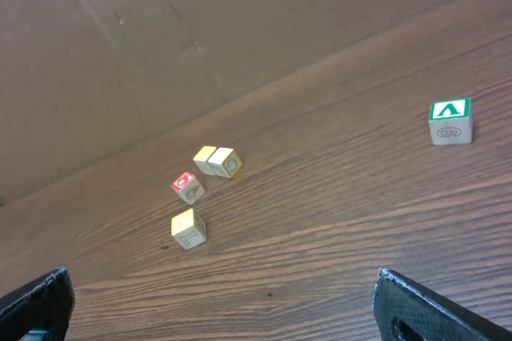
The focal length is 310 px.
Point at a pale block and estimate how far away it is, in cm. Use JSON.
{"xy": [187, 186], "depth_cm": 42.2}
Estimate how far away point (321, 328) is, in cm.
23.1
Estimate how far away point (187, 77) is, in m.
0.616
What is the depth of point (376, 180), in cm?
30.5
